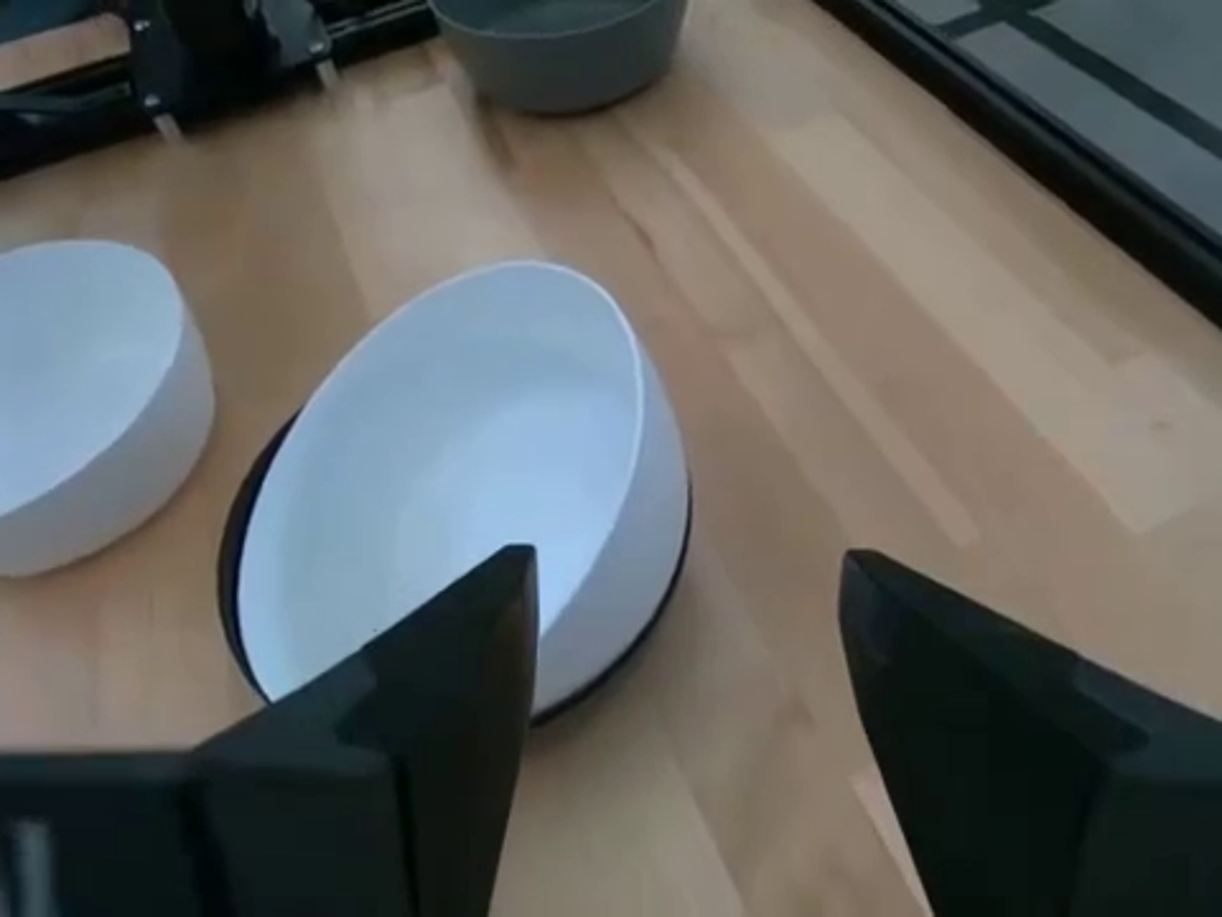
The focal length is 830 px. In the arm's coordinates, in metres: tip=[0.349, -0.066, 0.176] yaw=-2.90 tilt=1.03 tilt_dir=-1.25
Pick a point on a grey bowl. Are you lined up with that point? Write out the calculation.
Grey bowl: pixel (556, 54)
Where the gripper would land if it went straight down: (742, 882)
Gap right in the picture: about -0.065 m
Gap up in the picture: about 0.399 m
Picture right, in the arm's axes = (cos(yaw), sin(yaw)) = (cos(-2.90), sin(-2.90)) = (-0.971, -0.239)
Picture up, in the arm's axes = (-sin(yaw), cos(yaw)) = (0.239, -0.971)
Move = gap right * picture right + gap up * picture up = -0.065 * (-0.971, -0.239) + 0.399 * (0.239, -0.971) = (0.158, -0.372) m
New position = tip + move = (0.349, -0.066) + (0.158, -0.372) = (0.507, -0.438) m
Length of the move = sqrt(0.158^2 + (-0.372)^2) = 0.404 m
Lined up (within 0.02 m)? 0.404 >= 0.02, so no
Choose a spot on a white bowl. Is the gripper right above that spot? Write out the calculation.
White bowl: pixel (14, 406)
Where the gripper would land if it went straight down: (742, 882)
Gap right in the picture: about -0.330 m
Gap up in the picture: about 0.211 m
Picture right, in the arm's axes = (cos(yaw), sin(yaw)) = (cos(-2.90), sin(-2.90)) = (-0.971, -0.239)
Picture up, in the arm's axes = (-sin(yaw), cos(yaw)) = (0.239, -0.971)
Move = gap right * picture right + gap up * picture up = -0.330 * (-0.971, -0.239) + 0.211 * (0.239, -0.971) = (0.371, -0.126) m
New position = tip + move = (0.349, -0.066) + (0.371, -0.126) = (0.720, -0.192) m
Length of the move = sqrt(0.371^2 + (-0.126)^2) = 0.392 m
Lined up (within 0.02 m)? 0.392 >= 0.02, so no
